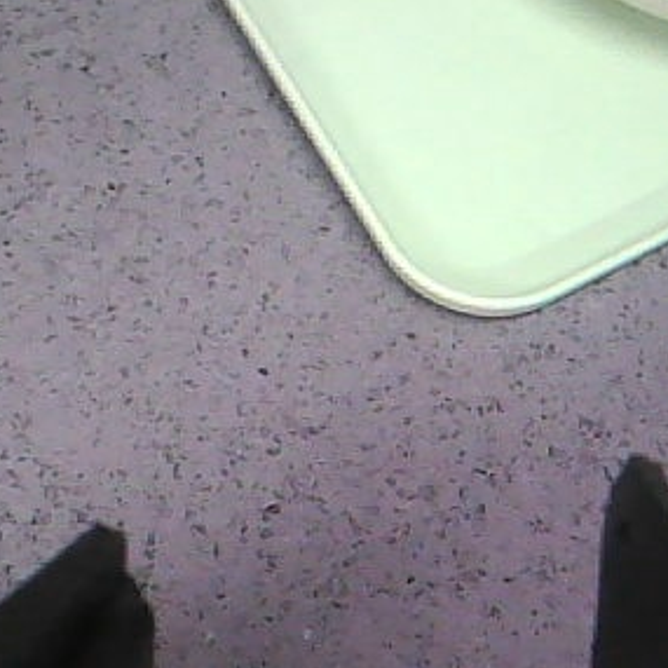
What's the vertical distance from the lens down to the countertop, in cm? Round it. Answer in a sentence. The camera is at 28 cm.
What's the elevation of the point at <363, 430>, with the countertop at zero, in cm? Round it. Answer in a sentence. It's 0 cm up.
